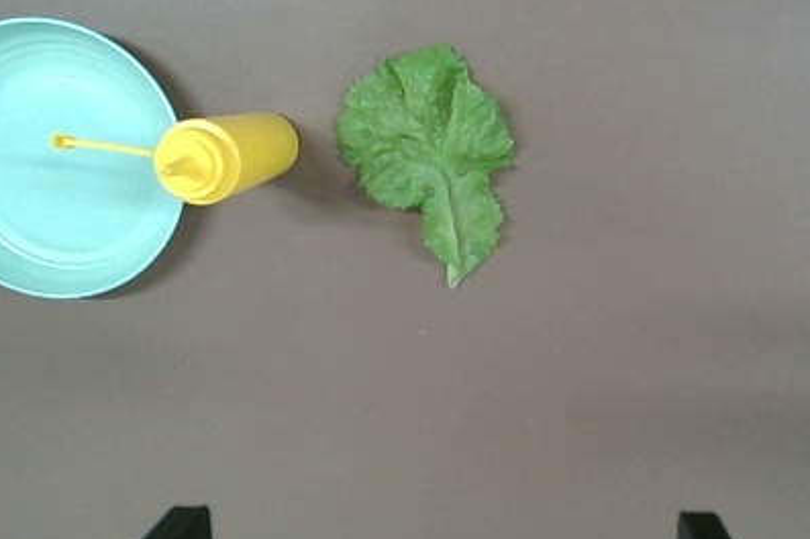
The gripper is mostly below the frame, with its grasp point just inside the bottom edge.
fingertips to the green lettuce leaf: left by 4 cm, then up by 8 cm, then forward by 41 cm
